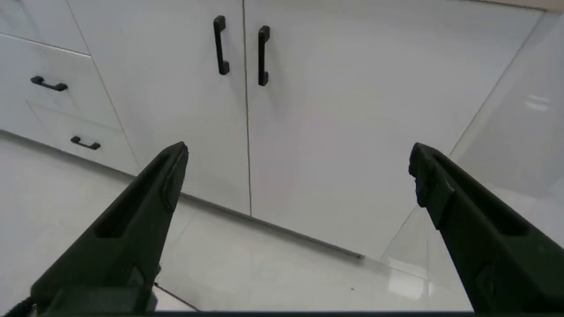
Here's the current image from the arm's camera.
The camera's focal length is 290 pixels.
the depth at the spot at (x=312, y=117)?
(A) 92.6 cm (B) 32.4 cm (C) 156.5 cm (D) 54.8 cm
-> (D) 54.8 cm
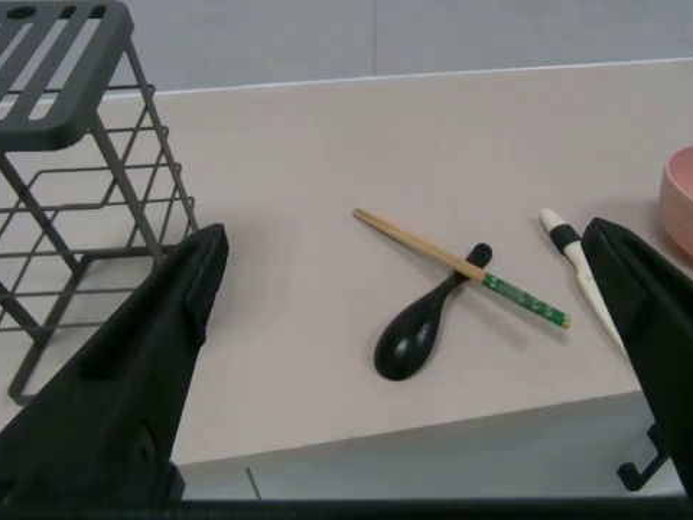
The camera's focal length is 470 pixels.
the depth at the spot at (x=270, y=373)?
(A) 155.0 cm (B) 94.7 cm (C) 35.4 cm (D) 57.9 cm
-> (C) 35.4 cm
